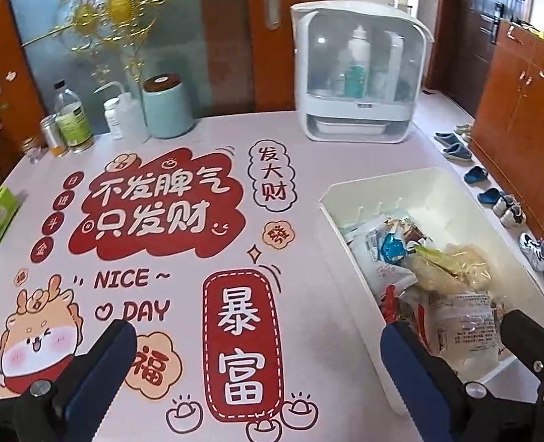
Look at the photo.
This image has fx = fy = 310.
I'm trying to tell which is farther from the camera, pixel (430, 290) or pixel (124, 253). Pixel (124, 253).
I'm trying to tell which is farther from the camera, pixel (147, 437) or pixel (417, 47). Pixel (417, 47).
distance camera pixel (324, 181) 21.6 in.
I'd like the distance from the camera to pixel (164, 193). 21.1 in.
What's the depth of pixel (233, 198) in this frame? 20.4 in.
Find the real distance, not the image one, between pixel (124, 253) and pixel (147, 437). 10.9 in.
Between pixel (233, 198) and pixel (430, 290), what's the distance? 13.3 in.
